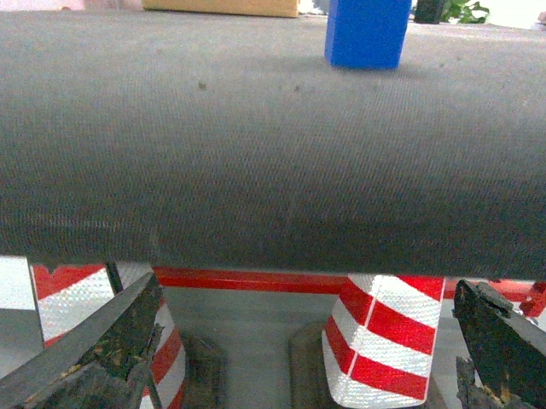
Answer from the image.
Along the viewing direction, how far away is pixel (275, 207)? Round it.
Pixel (275, 207) sits about 13 centimeters away.

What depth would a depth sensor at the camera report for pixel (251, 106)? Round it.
That's 15 centimeters.

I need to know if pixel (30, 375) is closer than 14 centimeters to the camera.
yes

